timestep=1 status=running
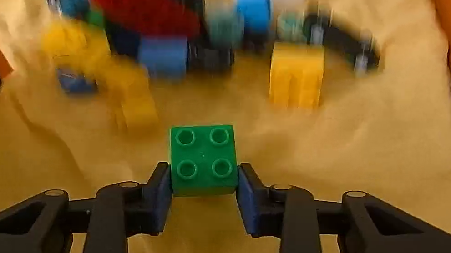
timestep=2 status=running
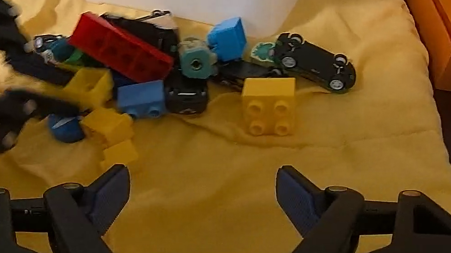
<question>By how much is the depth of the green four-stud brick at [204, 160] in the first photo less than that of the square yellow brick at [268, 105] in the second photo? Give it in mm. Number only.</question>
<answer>71</answer>
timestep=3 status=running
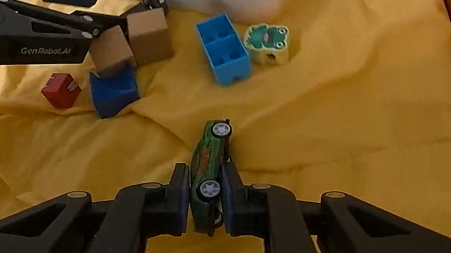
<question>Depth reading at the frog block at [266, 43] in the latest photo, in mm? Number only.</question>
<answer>221</answer>
